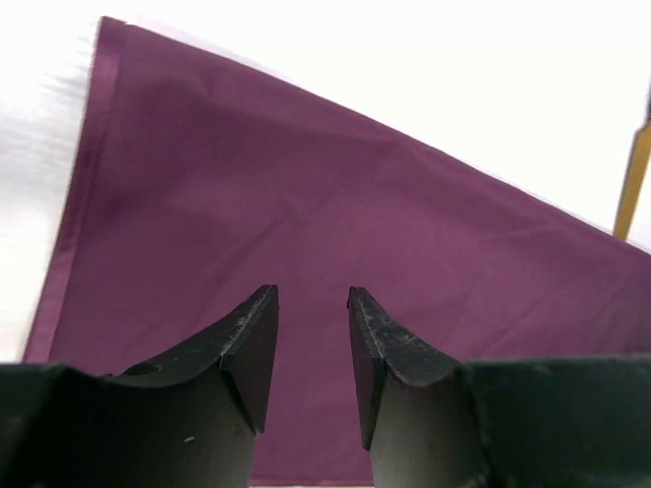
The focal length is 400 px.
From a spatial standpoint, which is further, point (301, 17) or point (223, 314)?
point (223, 314)

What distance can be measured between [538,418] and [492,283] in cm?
27.3

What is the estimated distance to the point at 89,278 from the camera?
0.188m

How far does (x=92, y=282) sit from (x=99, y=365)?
0.042 m

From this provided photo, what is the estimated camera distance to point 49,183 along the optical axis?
16.8cm

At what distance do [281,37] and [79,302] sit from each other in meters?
0.157

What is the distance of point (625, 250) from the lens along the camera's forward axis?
12.26 inches

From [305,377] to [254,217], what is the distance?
10.2 cm

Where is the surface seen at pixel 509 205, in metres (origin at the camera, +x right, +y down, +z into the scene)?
(0.120, -0.029, 0.262)

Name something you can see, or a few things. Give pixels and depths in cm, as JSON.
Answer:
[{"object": "cloth", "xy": [305, 192], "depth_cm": 20.9}]

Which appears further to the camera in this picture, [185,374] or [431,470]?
[185,374]

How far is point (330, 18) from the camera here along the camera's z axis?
0.602 ft

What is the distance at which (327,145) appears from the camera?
0.204m

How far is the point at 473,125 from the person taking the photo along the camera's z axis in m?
0.232

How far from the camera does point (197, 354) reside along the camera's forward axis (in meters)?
0.083

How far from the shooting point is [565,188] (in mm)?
275

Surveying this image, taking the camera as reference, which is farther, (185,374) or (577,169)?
(577,169)

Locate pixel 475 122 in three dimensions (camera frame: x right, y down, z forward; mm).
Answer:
(86, -74, 232)
